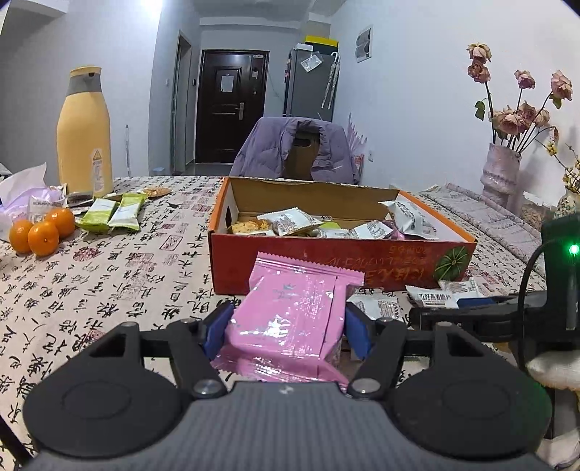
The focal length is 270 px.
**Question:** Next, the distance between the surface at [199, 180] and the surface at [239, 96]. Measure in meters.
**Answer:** 4.27 m

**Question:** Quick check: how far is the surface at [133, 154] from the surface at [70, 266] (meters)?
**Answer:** 2.66 m

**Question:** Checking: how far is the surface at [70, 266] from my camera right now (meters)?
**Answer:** 0.27 m

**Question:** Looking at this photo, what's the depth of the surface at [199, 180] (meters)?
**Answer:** 0.69 m

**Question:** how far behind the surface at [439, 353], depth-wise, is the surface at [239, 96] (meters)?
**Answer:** 4.11 m

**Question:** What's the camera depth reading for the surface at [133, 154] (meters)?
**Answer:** 2.38 m

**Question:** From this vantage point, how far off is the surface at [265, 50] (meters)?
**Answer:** 3.83 m

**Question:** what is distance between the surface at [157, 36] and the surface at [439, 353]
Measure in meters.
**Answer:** 3.11 m

